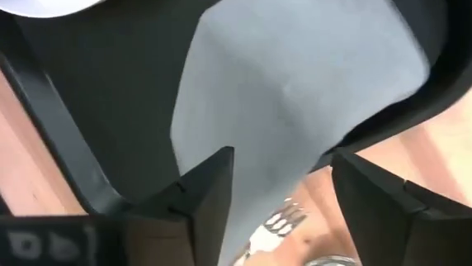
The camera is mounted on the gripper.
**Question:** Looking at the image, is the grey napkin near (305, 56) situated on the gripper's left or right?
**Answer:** Right

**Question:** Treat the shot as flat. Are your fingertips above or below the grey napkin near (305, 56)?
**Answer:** Below

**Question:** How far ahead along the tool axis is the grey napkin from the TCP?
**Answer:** 8.8 centimetres

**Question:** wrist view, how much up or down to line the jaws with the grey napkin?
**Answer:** 3.1 centimetres up

